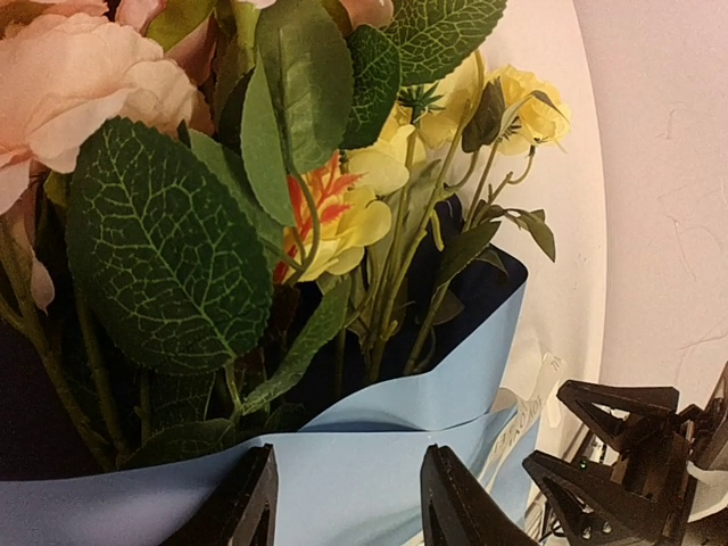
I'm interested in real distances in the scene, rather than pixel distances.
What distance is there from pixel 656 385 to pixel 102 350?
737mm

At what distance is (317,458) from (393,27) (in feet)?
0.400

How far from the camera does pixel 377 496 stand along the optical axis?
0.128 meters

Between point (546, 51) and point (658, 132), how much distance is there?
251 millimetres

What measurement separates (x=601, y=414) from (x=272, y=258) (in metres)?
0.245

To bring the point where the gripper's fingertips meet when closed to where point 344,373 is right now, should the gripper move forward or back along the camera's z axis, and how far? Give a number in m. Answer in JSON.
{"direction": "forward", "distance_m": 0.036}

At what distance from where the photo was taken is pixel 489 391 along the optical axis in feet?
0.562

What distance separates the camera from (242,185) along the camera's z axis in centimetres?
7.6

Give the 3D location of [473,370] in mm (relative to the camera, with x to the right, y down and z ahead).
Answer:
(51, 45, 157)

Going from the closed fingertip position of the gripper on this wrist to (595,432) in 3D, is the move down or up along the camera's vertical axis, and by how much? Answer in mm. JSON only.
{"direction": "down", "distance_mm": 61}

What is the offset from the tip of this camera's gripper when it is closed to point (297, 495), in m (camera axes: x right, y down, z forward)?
(-0.017, 0.017, 0.008)

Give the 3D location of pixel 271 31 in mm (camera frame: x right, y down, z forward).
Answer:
(-20, -56, 79)

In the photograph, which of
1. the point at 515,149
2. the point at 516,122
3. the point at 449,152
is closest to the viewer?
the point at 449,152

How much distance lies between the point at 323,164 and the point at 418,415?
0.096 metres

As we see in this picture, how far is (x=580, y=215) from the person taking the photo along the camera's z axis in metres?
0.391

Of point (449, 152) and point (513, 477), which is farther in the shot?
point (513, 477)

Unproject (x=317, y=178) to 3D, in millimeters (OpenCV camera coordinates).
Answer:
(-9, -22, 96)

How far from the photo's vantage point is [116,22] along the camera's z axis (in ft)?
0.206

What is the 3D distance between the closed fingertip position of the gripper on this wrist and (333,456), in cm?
2.0

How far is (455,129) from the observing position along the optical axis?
0.151m

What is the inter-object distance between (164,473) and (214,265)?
0.044 meters

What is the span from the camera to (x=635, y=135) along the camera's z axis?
0.432 m

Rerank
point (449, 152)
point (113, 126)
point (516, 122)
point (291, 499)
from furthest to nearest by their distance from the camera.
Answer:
point (516, 122) > point (449, 152) > point (291, 499) > point (113, 126)

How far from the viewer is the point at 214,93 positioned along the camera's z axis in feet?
0.282

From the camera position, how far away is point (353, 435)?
0.378ft

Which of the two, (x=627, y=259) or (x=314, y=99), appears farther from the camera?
(x=627, y=259)

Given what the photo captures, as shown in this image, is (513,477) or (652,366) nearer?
(513,477)
